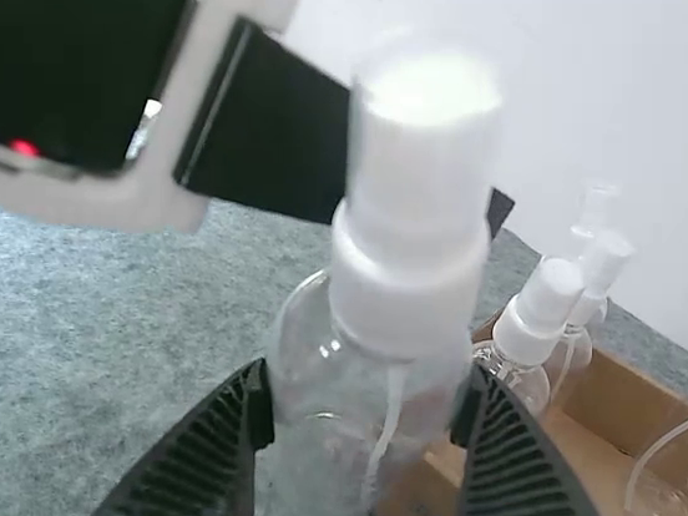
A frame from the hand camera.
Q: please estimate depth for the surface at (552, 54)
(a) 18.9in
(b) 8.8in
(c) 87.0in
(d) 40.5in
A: a
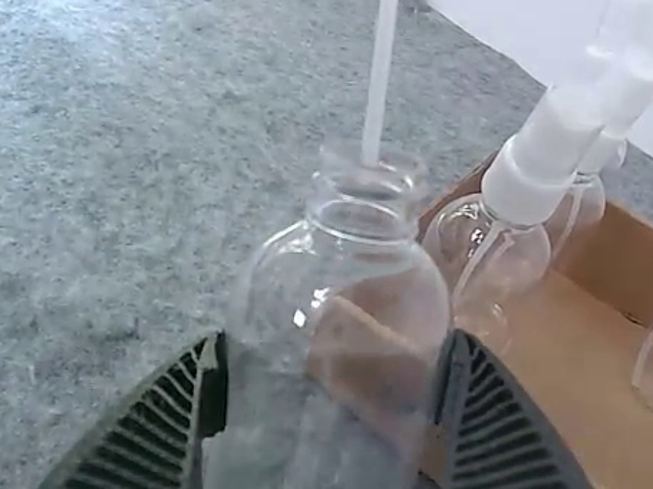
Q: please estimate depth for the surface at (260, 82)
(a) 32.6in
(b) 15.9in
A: b
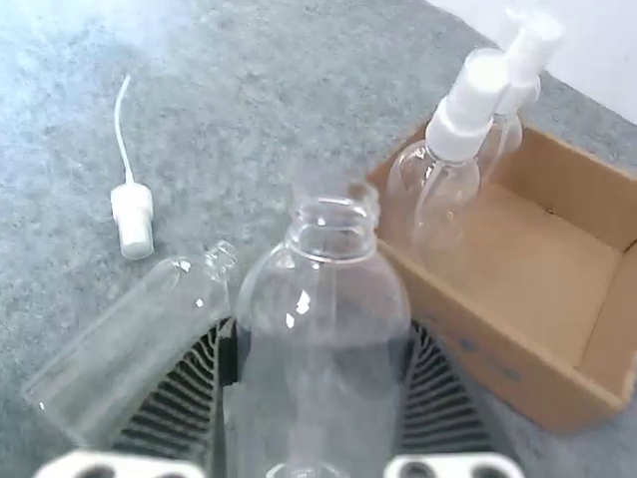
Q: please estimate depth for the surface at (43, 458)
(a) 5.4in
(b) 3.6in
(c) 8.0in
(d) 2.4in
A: c
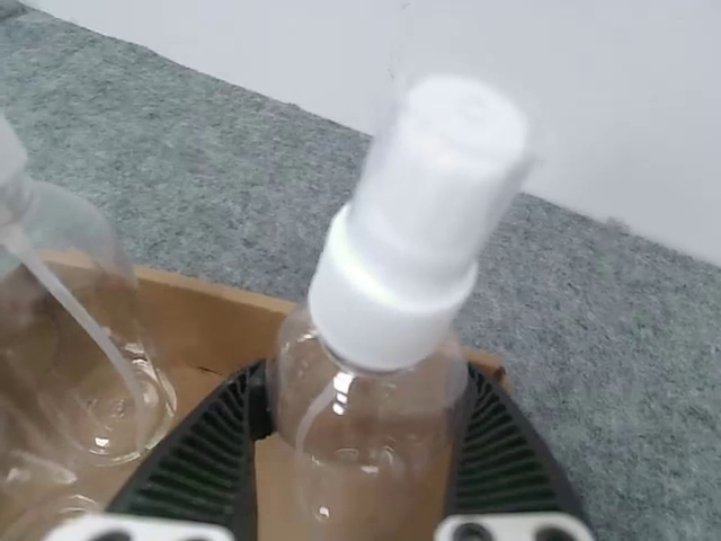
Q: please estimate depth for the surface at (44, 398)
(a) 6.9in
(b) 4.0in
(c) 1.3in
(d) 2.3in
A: a
